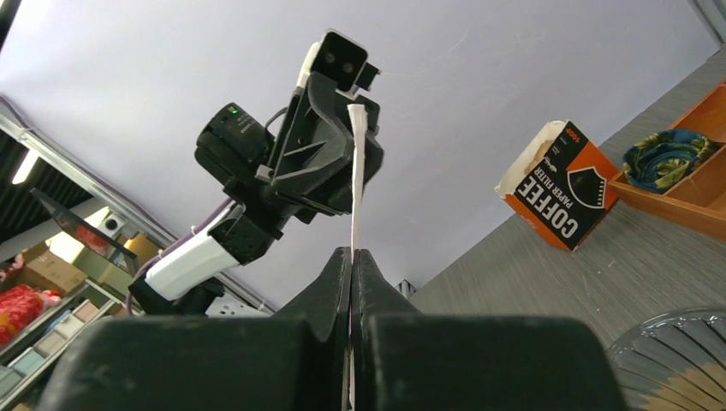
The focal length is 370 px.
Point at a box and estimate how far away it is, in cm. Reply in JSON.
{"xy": [553, 187], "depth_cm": 50.6}
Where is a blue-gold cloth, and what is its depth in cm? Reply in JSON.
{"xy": [669, 154], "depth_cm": 45.4}
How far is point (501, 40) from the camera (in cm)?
64.4
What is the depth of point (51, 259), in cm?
341.6
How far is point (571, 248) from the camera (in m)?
0.52
